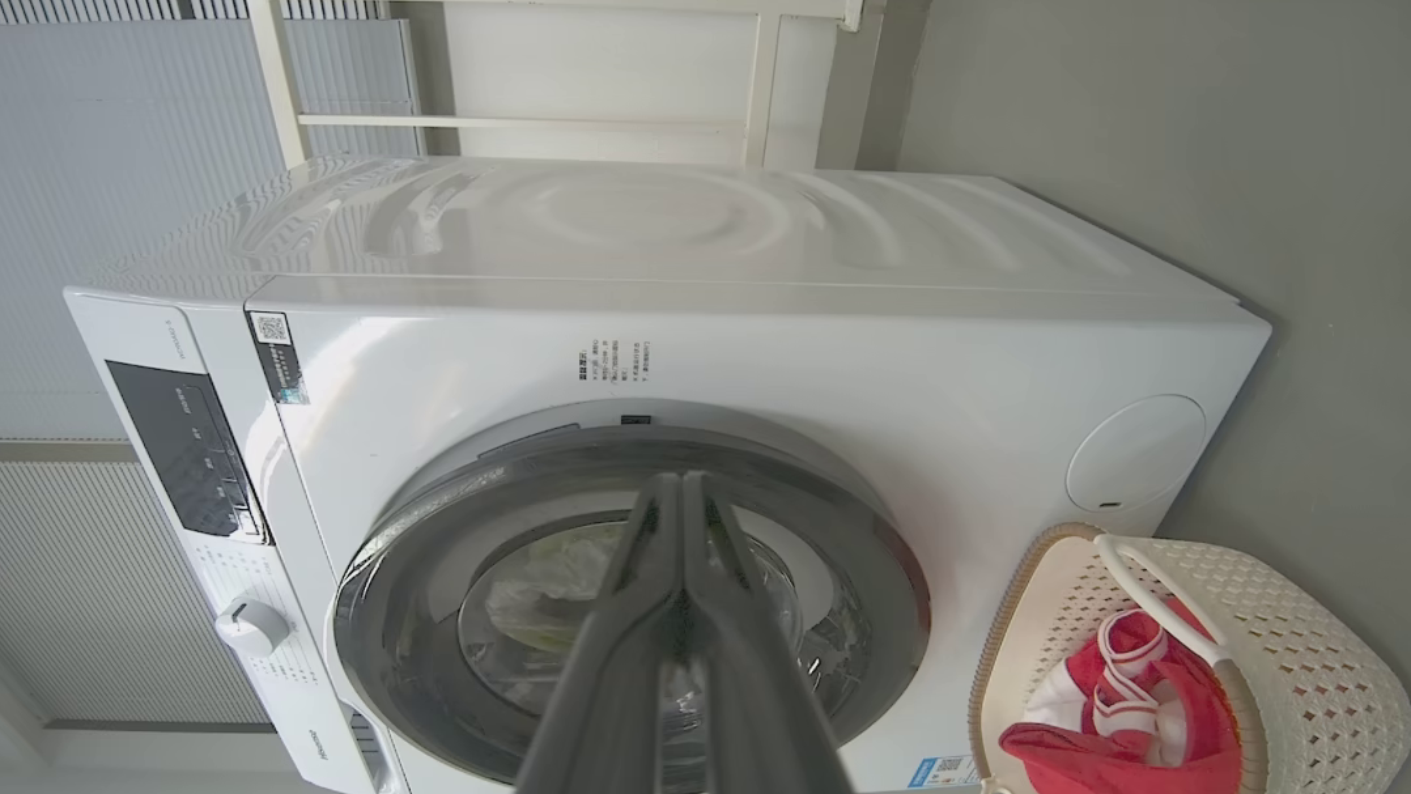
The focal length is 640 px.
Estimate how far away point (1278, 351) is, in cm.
40.6
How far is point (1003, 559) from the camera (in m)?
0.49
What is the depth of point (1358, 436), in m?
0.35
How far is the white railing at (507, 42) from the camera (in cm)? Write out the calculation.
True size ≈ 75.4 cm
Endpoints: (256, 42), (777, 42)
Apparent size = 777 - 256 = 521 px
Distance from the camera = focal length · true size / apparent size = 640 · 75.4 / 521 = 92.6 cm
